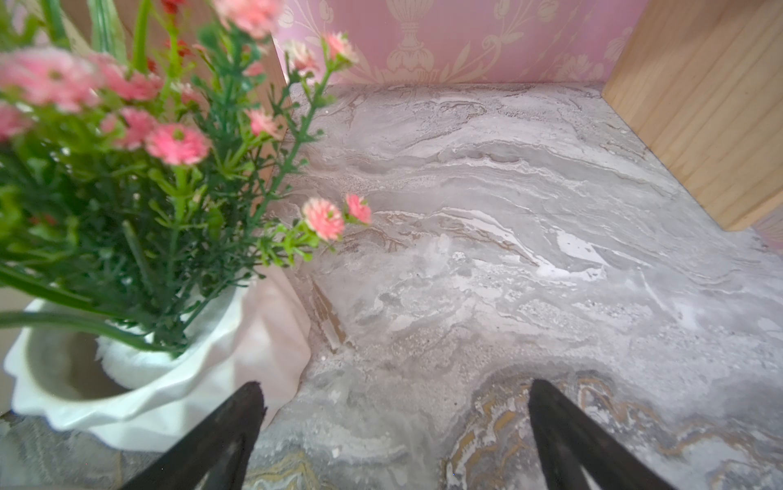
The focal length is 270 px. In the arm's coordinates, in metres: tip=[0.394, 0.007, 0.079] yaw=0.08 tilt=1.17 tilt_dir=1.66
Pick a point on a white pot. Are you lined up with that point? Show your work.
White pot: pixel (257, 348)
Going straight down, the gripper lands at: (397, 429)
Offset right in the image: about -0.056 m
Offset up in the image: about 0.018 m
Image right, in the arm's axes = (cos(yaw), sin(yaw)) = (cos(0.08), sin(0.08)) = (0.997, 0.080)
Image up, in the arm's axes = (-sin(yaw), cos(yaw)) = (-0.080, 0.997)
Move = offset right * image right + offset up * image up = -0.056 * (0.997, 0.080) + 0.018 * (-0.080, 0.997) = (-0.057, 0.013) m
New position = tip + move = (0.394, 0.007) + (-0.057, 0.013) = (0.337, 0.020) m
Length of the move = sqrt((-0.057)^2 + 0.013^2) = 0.058 m
Lined up (within 0.02 m)? 0.058 >= 0.02, so no
